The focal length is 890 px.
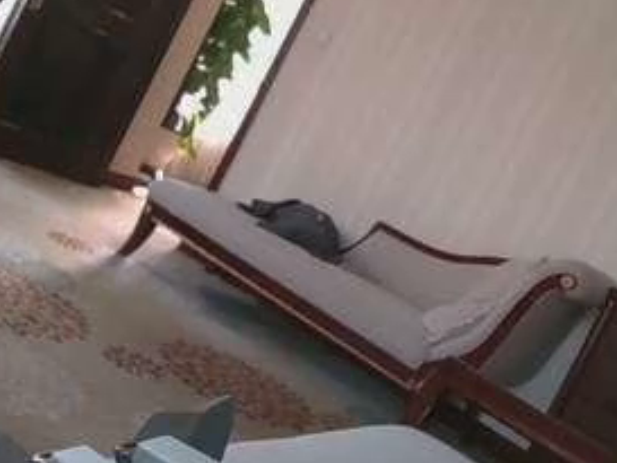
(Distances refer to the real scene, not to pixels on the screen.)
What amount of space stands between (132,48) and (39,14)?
0.618 m

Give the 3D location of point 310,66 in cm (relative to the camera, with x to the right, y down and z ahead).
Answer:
(1.9, -82.6, 447.2)

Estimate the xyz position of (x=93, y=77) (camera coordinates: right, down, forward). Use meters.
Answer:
(-1.141, -0.827, 4.893)

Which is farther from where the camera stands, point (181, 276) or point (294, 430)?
point (181, 276)

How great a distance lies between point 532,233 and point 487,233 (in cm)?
20.4

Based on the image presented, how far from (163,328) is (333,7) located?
2022mm

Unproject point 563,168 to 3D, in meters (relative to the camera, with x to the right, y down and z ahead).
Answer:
(1.110, -0.274, 3.785)

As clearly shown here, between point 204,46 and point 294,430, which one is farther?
point 204,46

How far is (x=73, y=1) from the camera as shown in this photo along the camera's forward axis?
4.584 metres

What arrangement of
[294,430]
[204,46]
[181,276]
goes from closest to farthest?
[294,430]
[181,276]
[204,46]

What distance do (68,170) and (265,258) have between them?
5.957 feet

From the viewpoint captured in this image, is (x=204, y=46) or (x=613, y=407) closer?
(x=613, y=407)

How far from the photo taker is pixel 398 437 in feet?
5.494

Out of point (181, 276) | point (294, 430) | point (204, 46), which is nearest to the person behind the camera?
point (294, 430)

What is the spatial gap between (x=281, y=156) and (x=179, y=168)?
86.5 cm

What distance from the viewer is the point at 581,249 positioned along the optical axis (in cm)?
369.4

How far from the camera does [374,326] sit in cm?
337.7

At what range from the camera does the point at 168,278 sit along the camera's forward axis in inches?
153.27

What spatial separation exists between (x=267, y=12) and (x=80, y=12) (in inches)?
38.45

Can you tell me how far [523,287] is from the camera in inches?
121.05

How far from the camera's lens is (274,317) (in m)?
4.122

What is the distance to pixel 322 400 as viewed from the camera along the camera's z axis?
323.9cm

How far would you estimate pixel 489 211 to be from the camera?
391.3cm
